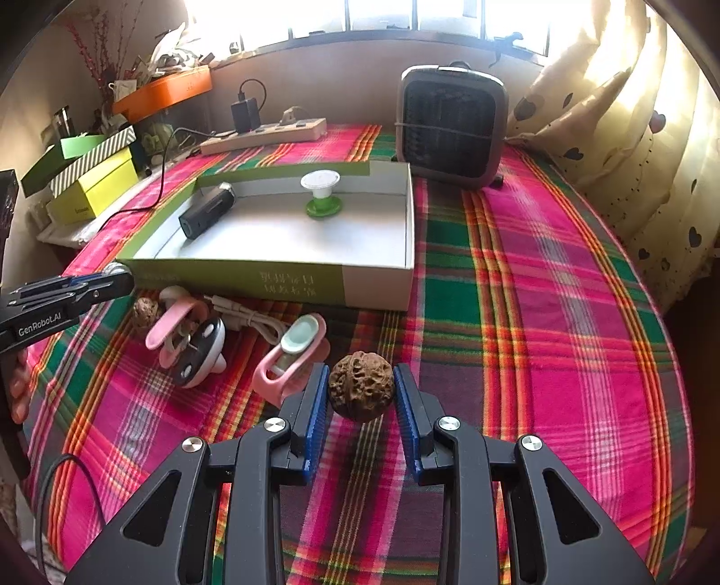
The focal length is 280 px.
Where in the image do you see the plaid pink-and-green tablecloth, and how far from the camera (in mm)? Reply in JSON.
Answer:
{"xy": [563, 315], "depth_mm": 158}

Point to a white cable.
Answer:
[252,320]

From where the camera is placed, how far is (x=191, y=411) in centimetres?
12.8

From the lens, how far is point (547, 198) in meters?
0.275

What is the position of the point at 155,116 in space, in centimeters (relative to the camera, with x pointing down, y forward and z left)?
(-43.2, 40.5, 47.3)

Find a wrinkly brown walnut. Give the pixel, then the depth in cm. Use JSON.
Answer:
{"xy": [361, 386], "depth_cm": 10.2}

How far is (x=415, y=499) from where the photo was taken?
0.325 ft

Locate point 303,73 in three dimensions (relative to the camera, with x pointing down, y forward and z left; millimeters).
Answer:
(-509, 454, 122)

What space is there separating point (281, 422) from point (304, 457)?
1.4 cm

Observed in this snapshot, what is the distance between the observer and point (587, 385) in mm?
123

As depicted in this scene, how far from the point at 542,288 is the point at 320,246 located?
174 mm

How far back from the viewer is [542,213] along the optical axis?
0.809ft

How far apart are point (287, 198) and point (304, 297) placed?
0.147 metres

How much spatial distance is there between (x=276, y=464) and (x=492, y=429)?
107 mm

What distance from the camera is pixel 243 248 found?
0.215m

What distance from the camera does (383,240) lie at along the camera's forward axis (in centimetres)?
21.0

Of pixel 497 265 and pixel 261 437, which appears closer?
pixel 261 437

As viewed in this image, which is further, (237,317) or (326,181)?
(326,181)

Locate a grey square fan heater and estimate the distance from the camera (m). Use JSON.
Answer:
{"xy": [450, 126], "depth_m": 0.226}

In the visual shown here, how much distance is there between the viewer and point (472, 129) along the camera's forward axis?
0.712 ft
